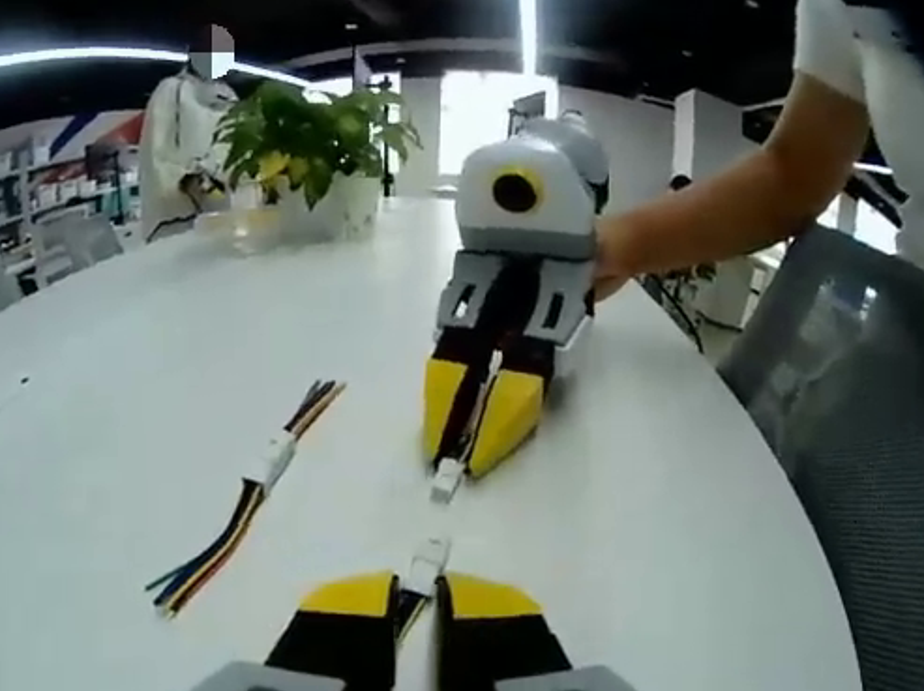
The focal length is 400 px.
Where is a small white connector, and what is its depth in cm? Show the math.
Position in the image: (450, 469)
Edge pixels: (437, 503), (455, 459)
Apparent span = sqrt((455 - 437)^2 + (503 - 459)^2) = 48 px
Real span: about 2.0 cm
Distance from the camera = focal length * real span / apparent span = 400 * 2.0 / 48 = 16.7 cm
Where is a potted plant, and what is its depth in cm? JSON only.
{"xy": [312, 154], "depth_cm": 54.4}
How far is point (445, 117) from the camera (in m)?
4.685
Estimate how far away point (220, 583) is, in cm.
11.7
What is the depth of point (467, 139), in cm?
476.7
